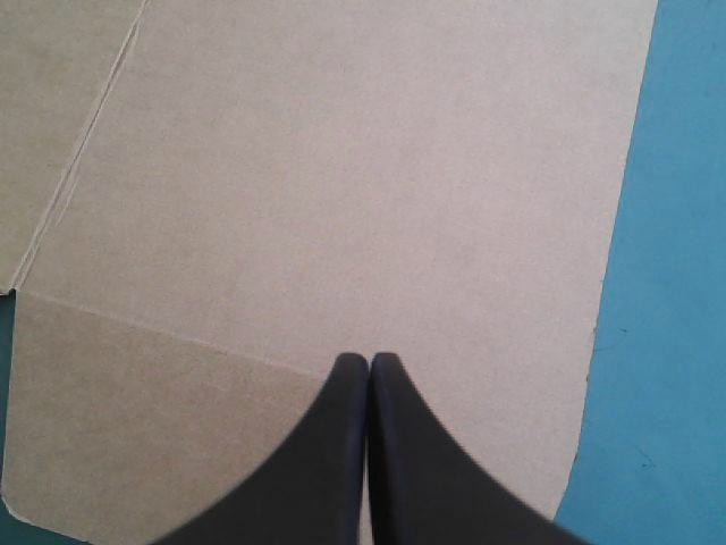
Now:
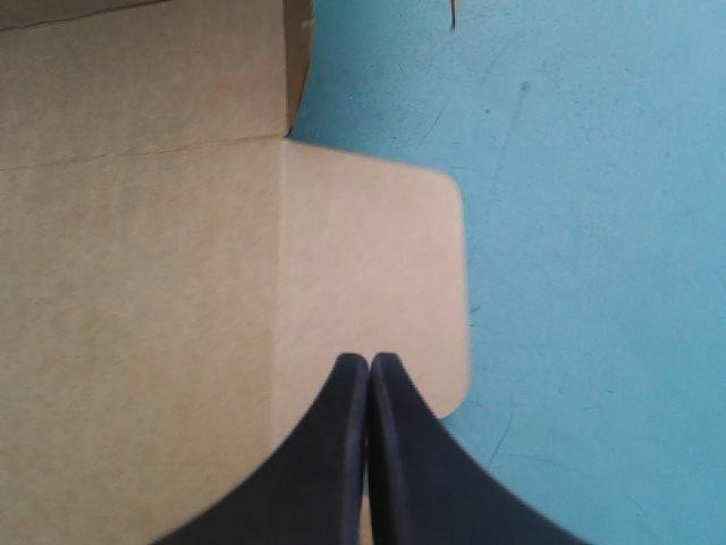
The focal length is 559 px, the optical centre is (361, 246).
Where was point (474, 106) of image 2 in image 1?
out of view
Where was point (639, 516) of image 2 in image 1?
[644, 469]
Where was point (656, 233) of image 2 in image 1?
[692, 144]
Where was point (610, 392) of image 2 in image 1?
[623, 332]
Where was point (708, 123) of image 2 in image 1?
out of view
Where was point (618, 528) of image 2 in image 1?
[620, 482]
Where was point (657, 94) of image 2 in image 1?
out of view
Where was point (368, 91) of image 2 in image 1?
out of view
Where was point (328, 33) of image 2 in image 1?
out of view
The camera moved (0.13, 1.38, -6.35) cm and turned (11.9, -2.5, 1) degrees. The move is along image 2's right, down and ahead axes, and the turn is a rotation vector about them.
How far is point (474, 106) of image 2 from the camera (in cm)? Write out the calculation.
Match in image 1: out of view, so can't triangulate
Depth by eye ~ 41.8 cm
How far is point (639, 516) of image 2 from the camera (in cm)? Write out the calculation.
Match in image 1: (644, 469)
Lens distortion: small
With the camera's turn undone = (644, 469) rotated by (-11.9, 2.5, -1) degrees = (716, 620)
Shift in y = 620 - 516 = 104 px
Pixels from centre = 620 - 246 = 374 px
Depth = (focal length * move down - pixels from centre * move ahead) / shift = (559 * 1.38 - 374 * (-6.35)) / 104 = (771.42 - (-2374.9)) / 104 = 3146.32 / 104 = 30.3 cm
